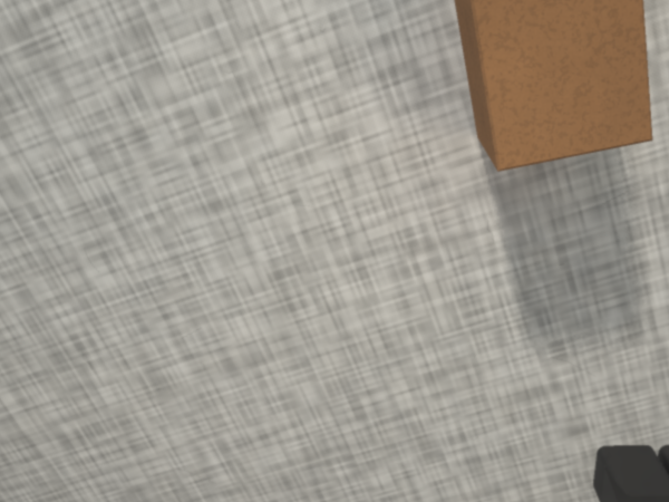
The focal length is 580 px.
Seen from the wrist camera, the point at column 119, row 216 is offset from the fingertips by 17cm to the left.
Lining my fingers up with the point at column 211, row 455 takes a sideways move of 14cm to the left.
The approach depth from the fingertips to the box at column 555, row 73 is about 10cm.
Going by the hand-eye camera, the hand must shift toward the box up.
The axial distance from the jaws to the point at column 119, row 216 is 17cm.
